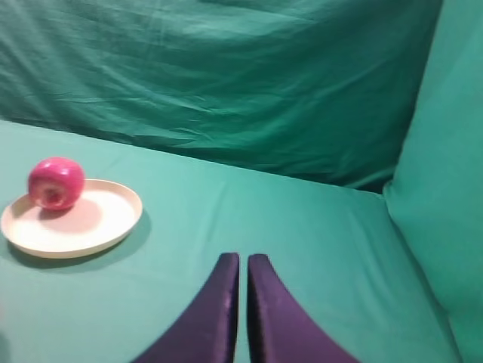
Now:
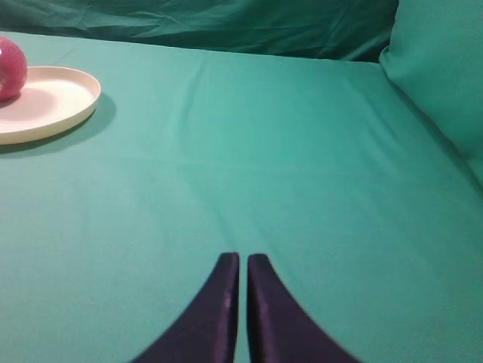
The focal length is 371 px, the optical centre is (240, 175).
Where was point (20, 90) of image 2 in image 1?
[76, 202]
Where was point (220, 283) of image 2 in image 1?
on the gripper
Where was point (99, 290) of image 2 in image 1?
out of view
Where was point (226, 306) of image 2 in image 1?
on the gripper
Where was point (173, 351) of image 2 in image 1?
on the gripper
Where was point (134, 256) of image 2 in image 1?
out of view
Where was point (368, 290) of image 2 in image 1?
out of view
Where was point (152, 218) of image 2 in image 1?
hidden
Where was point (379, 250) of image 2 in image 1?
out of view
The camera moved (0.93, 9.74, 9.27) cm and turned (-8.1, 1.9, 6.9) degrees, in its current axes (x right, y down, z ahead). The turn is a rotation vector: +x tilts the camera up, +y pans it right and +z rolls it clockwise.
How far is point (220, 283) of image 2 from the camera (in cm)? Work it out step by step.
In image 1: it moves with the camera, so can't triangulate
Depth by eye ≈ 9.5 cm
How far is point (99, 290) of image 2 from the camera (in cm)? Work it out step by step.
In image 1: out of view, so can't triangulate
Depth by eye ≈ 26.7 cm
